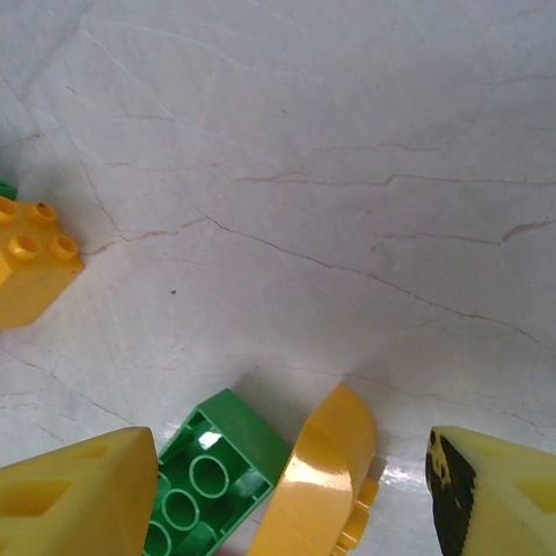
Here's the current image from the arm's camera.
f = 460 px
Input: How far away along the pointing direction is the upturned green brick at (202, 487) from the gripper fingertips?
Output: 1 inch ahead.
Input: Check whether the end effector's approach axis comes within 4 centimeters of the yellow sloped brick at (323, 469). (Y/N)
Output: Y
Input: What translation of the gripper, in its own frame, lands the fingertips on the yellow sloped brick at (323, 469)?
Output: Go 0.9 centimeters right, 2.2 centimeters down and 1.5 centimeters forward.
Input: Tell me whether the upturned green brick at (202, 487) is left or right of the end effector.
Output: Left for the upturned green brick at (202, 487).
